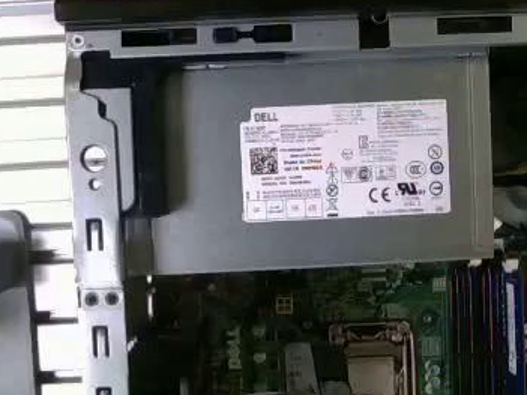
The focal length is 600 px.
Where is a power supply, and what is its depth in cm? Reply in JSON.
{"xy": [311, 159], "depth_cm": 22.2}
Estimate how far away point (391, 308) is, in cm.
37.1
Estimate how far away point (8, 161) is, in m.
0.376
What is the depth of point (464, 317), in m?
0.366
